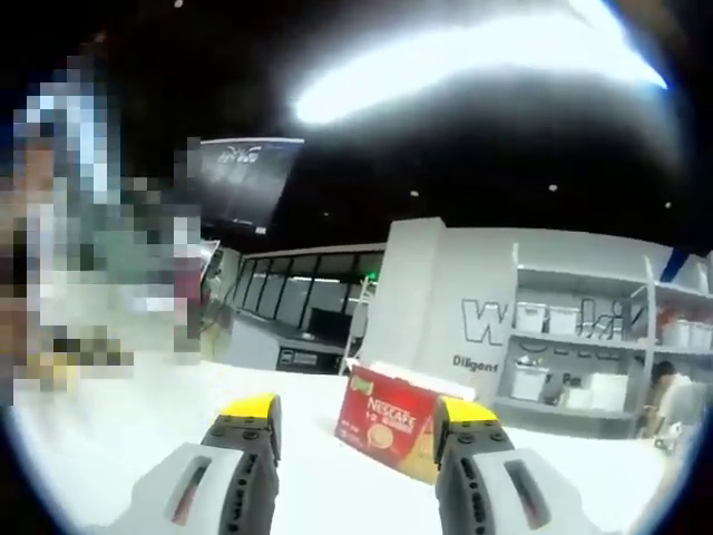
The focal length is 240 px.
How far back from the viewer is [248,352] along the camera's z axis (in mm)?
2321

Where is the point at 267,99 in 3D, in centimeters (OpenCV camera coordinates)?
(-77.7, -164.0, 144.0)

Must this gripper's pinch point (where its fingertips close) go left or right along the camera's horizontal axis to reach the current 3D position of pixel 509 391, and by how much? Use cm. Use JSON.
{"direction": "right", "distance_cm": 119.4}

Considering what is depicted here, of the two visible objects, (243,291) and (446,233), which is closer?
(446,233)

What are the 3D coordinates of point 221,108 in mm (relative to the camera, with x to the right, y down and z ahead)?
(-1337, -1766, 1502)

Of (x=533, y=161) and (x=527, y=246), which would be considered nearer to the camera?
(x=533, y=161)

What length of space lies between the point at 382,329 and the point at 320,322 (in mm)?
1381

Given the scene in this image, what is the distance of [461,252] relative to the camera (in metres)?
2.538

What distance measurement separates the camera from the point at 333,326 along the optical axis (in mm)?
3524

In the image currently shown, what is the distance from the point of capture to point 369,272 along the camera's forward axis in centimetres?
382.5

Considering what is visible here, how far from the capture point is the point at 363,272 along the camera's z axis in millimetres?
3898

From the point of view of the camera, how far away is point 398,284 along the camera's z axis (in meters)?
2.721

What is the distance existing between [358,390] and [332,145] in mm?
2200

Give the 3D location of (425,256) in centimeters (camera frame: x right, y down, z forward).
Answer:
(78.6, -36.3, 263.8)

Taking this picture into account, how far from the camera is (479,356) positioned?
2.113m

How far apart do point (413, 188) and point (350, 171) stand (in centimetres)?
70.4

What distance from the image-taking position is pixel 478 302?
7.499ft

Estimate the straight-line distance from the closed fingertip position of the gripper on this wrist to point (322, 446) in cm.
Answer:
34.9

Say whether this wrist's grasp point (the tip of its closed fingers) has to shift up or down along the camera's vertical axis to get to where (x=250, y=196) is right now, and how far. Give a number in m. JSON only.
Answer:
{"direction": "up", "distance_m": 0.327}

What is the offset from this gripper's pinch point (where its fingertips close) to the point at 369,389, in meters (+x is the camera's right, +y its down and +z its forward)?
(0.011, 0.136, 0.288)

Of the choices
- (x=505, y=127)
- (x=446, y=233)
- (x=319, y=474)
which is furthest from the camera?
(x=446, y=233)

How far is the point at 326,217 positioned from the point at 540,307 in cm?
298.8

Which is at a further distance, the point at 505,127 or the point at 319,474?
the point at 505,127

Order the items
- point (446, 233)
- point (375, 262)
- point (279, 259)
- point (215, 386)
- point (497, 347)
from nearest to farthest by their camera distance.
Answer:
point (215, 386) < point (497, 347) < point (446, 233) < point (375, 262) < point (279, 259)

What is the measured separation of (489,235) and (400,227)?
44.91 inches

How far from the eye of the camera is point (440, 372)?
7.508 feet

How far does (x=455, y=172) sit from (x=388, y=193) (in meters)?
0.838
